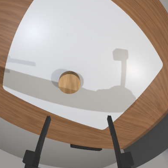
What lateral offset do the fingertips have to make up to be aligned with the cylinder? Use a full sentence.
Laterally, the cylinder lies away from the gripper tips by 29 mm to the left.
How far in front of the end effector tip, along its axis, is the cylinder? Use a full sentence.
Measured along the approach axis, the fingertips are short of the cylinder by 117 mm.
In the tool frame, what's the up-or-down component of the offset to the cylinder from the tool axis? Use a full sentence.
Viewed through the wrist-mounted camera, the cylinder is displaced vertically from the gripper's boresight by 4 mm up.
